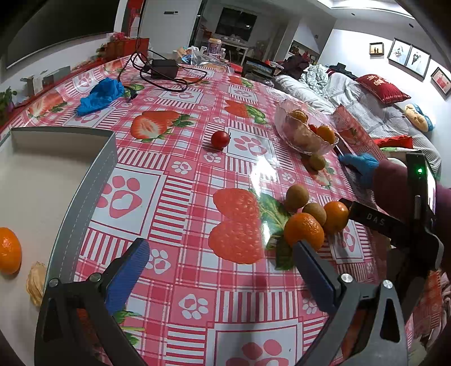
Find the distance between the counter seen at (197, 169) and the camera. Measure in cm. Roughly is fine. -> 17 cm, roughly.
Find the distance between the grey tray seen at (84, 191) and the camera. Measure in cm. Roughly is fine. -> 9 cm, roughly.
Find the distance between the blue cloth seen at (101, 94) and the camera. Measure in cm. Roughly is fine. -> 21 cm, roughly.
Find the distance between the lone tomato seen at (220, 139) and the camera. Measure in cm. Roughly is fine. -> 19 cm, roughly.
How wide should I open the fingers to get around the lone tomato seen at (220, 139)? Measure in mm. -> 24 mm
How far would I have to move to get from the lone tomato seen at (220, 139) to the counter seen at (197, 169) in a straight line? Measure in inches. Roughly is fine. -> It comes to 2 in.
